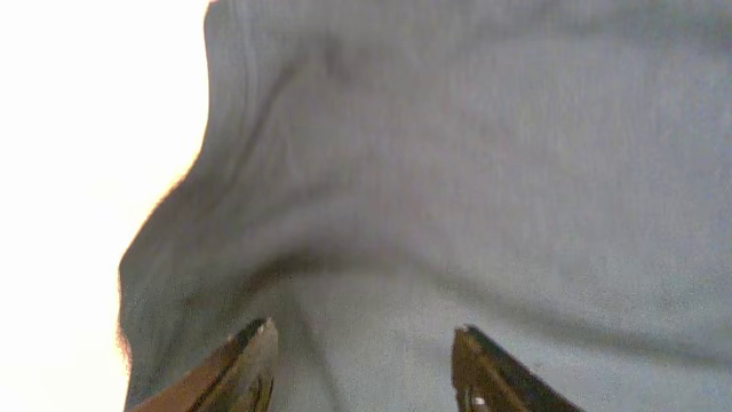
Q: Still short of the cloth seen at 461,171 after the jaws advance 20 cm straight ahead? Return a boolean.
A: false
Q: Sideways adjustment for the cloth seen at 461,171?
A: 5.6 cm to the right
